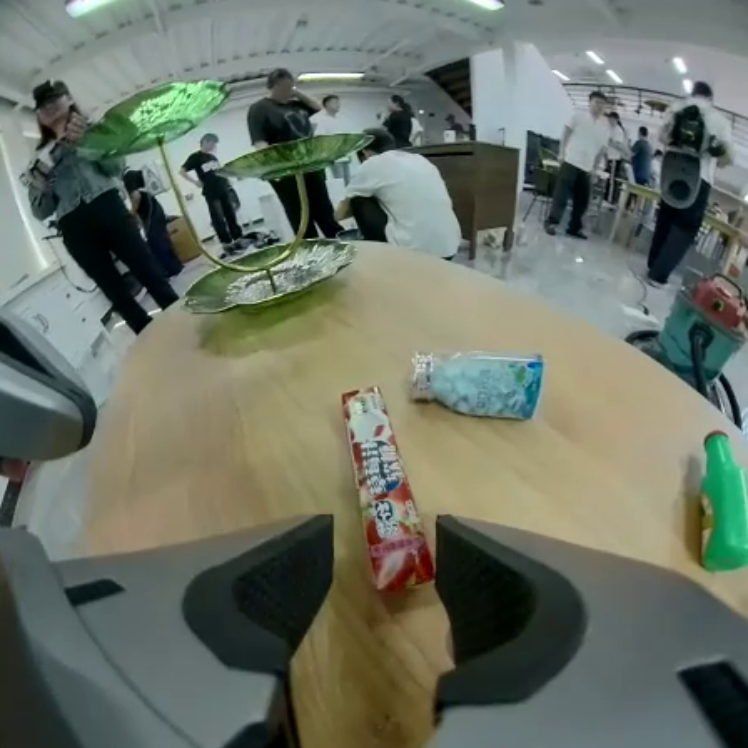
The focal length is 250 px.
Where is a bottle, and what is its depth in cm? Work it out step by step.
Location: (475, 384)
Edges: (411, 382), (539, 387)
Apparent size = √((539 − 411)² + (387 − 382)²) = 128 px
Actual size ≈ 7.9 cm
Depth = focal length × actual size ÷ apparent size = 250 × 7.9 ÷ 128 = 15.4 cm
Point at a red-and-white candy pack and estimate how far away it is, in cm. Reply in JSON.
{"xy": [401, 558], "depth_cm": 11.0}
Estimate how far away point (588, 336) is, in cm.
20.4
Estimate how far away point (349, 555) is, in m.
0.110
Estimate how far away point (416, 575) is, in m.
0.104
